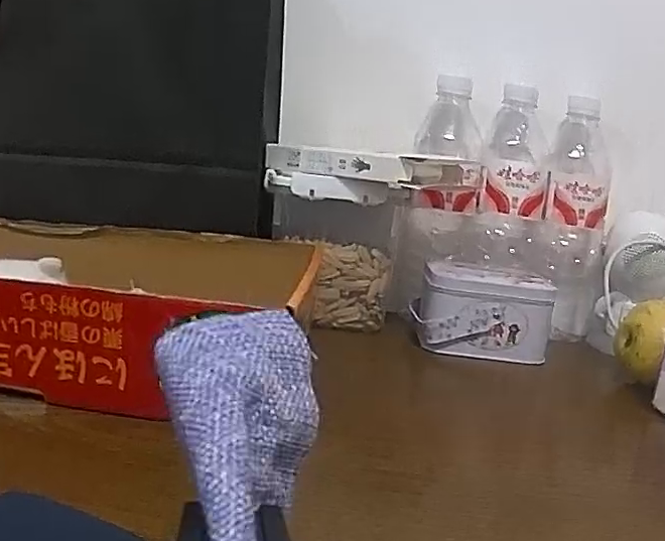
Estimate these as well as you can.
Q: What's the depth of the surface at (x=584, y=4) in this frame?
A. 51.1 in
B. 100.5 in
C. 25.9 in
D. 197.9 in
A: C.
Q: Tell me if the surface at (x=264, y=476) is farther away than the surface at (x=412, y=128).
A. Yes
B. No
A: B.
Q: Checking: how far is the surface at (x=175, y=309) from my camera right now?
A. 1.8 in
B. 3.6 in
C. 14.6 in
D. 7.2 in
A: C.
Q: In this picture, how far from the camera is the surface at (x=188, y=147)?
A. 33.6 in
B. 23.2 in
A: B.
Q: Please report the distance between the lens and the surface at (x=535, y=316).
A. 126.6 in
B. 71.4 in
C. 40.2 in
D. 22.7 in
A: D.
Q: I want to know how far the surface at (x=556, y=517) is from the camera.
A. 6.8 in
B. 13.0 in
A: B.
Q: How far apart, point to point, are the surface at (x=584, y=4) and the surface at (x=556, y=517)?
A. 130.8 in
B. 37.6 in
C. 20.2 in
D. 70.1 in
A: C.
